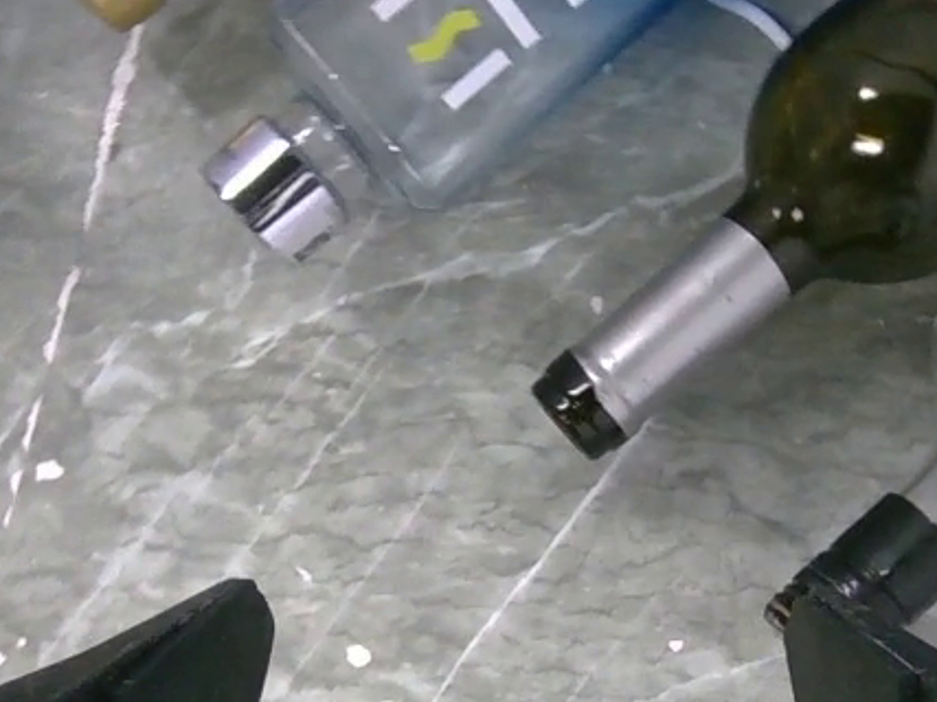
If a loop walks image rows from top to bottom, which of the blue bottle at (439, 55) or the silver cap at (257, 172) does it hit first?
the blue bottle
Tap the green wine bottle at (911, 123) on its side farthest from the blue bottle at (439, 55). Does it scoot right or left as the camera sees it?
left
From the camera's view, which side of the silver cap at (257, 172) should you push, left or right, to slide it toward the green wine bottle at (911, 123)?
left
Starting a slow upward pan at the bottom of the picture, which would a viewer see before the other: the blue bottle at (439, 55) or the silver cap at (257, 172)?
the silver cap
